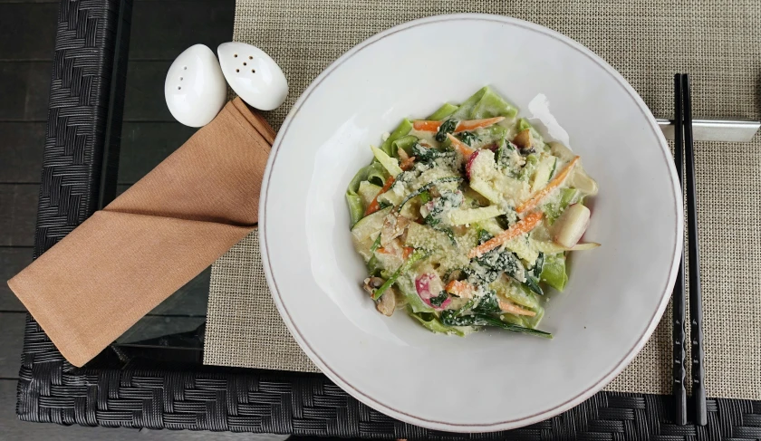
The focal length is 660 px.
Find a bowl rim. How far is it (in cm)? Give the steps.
Location: (437, 422)
Edge pixels: (284, 121), (647, 339)
Size in the image = √((647 − 284)² + (339 − 121)²) = 423 px
True size ≈ 24.9 cm
Distance = focal length × true size / size in the image = 660 × 24.9 / 423 = 38.9 cm
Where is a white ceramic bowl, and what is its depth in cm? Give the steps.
Location: (480, 359)
Edge pixels: (281, 130), (654, 322)
Size in the image = √((654 − 281)² + (322 − 130)²) = 420 px
True size ≈ 25.9 cm
Distance = focal length × true size / size in the image = 660 × 25.9 / 420 = 40.7 cm
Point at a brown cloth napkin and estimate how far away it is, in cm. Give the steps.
Location: (149, 237)
Edge pixels: (44, 330), (271, 129)
Size in the image = √((271 − 44)² + (330 − 129)²) = 303 px
True size ≈ 22.1 cm
Distance = focal length × true size / size in the image = 660 × 22.1 / 303 = 48.1 cm
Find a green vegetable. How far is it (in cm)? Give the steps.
Location: (487, 321)
Edge pixels: (441, 315), (552, 334)
Size in the image = √((552 − 441)² + (334 − 315)²) = 113 px
True size ≈ 7.3 cm
Distance = focal length × true size / size in the image = 660 × 7.3 / 113 = 42.6 cm
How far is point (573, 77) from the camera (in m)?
0.412
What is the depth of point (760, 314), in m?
0.473
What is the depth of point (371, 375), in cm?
39.9
